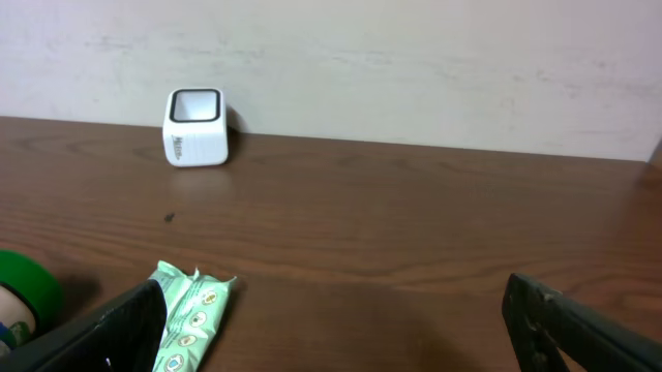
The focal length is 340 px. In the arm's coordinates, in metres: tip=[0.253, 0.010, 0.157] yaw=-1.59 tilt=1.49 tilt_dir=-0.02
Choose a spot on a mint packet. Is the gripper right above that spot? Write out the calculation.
Mint packet: pixel (197, 293)
Where the gripper would land: below the picture
Error right in the picture: about -0.101 m
Error up in the picture: about 0.125 m
Picture right, in the arm's axes = (cos(yaw), sin(yaw)) = (cos(-1.59), sin(-1.59)) = (-0.019, -1.000)
Picture up, in the arm's axes = (-sin(yaw), cos(yaw)) = (1.000, -0.019)
Move = error right * picture right + error up * picture up = -0.101 * (-0.019, -1.000) + 0.125 * (1.000, -0.019) = (0.127, 0.099) m
New position = tip + move = (0.253, 0.010) + (0.127, 0.099) = (0.380, 0.109) m
Length of the move = sqrt(0.127^2 + 0.099^2) = 0.161 m
Lined up (within 0.02 m)? 0.161 >= 0.02, so no
